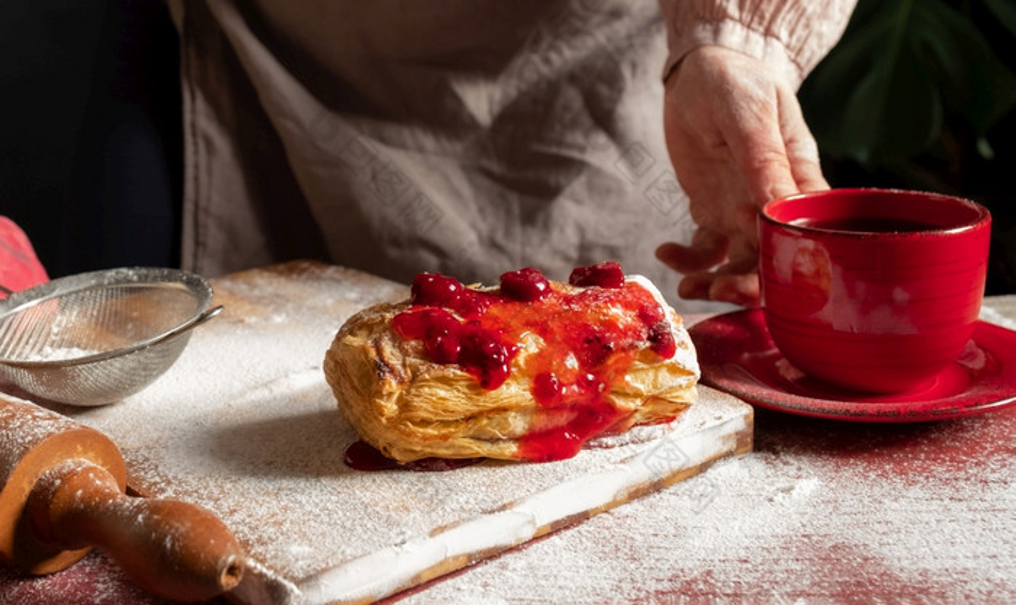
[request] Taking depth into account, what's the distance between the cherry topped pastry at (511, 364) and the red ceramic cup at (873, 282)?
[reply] 14.6 centimeters
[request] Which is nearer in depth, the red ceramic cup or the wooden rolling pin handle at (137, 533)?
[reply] the wooden rolling pin handle
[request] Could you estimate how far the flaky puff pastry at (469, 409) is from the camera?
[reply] 57.4 centimeters
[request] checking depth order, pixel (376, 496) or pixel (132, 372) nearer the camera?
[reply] pixel (376, 496)
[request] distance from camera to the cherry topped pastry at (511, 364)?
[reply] 57.8 centimeters
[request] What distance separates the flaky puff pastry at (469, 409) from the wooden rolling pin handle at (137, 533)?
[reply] 13.3 centimeters
